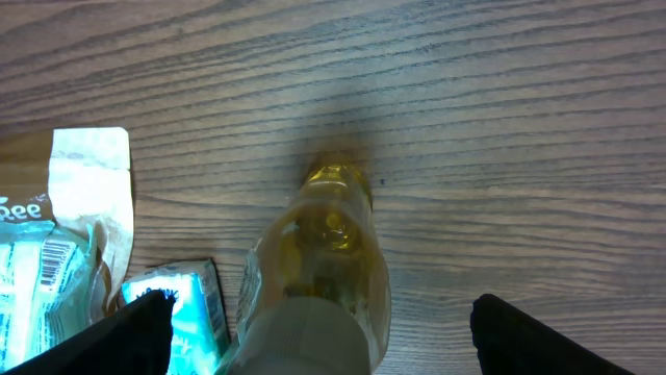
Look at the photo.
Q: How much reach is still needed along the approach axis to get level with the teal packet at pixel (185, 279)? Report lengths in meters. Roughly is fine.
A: 0.09 meters
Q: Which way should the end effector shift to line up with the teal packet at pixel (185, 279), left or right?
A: left
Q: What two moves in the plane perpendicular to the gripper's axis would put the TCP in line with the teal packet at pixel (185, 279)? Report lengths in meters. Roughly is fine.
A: 0.09 meters left; 0.07 meters down
